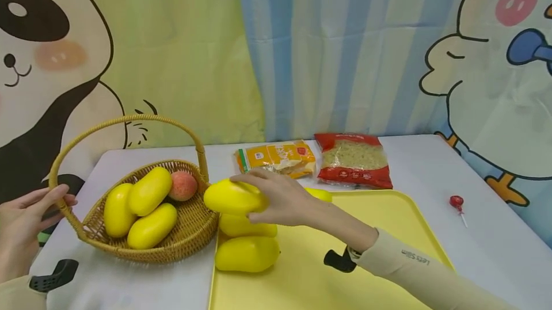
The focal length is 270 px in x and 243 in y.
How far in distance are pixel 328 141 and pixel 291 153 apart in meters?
0.12

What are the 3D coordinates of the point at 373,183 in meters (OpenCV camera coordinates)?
(0.227, 0.074, 0.651)

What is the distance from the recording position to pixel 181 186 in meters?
0.57

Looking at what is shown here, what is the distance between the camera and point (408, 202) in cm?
60.6

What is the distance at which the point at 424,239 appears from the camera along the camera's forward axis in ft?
1.80

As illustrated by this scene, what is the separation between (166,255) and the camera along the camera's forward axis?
46.3 centimetres

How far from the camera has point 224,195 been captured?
0.43 meters

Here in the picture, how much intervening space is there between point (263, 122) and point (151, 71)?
31.7 centimetres

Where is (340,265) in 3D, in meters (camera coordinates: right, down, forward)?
(0.090, 0.173, 0.390)

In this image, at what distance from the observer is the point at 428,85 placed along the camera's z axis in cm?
75.3

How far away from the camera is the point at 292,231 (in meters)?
0.64

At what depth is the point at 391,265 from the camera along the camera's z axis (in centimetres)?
33.6

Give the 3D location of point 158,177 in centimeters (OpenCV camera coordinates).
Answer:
(-24.1, 5.1, 53.7)

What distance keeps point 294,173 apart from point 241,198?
0.926 feet

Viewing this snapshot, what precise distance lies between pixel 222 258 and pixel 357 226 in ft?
0.81

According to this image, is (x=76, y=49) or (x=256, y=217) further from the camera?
(x=76, y=49)

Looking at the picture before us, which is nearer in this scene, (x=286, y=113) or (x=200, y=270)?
(x=200, y=270)

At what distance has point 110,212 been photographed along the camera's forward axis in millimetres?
516

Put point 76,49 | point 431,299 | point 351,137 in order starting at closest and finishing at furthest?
point 431,299 → point 76,49 → point 351,137

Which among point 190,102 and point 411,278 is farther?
point 190,102

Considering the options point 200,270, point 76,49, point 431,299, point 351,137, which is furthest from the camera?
point 351,137

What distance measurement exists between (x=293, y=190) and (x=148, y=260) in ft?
0.97

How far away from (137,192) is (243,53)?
1.326 feet
